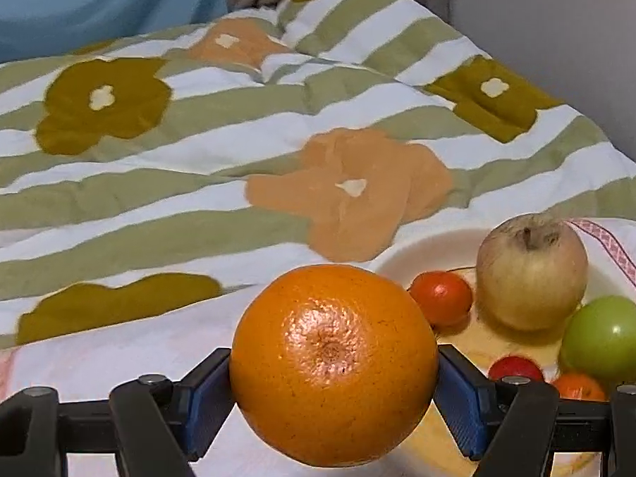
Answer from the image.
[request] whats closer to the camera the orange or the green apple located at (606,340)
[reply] the orange
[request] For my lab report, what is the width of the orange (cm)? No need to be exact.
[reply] 5 cm
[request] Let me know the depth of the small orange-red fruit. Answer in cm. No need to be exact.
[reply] 31 cm
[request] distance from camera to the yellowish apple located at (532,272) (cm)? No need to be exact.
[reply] 28 cm
